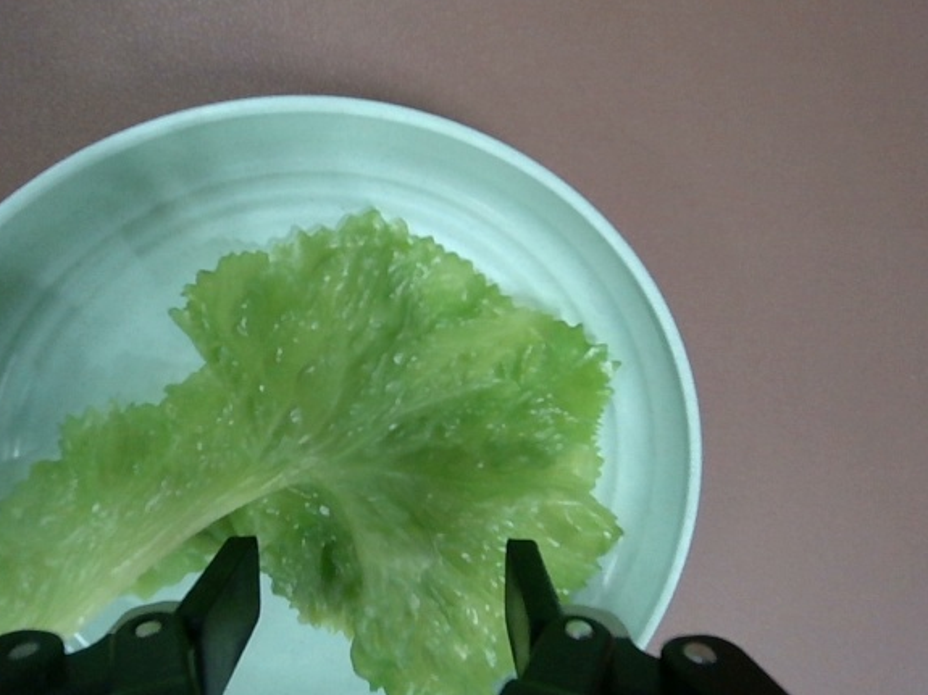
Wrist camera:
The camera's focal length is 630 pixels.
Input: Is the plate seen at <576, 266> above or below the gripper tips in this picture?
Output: above
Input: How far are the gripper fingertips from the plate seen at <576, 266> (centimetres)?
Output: around 9.8 centimetres
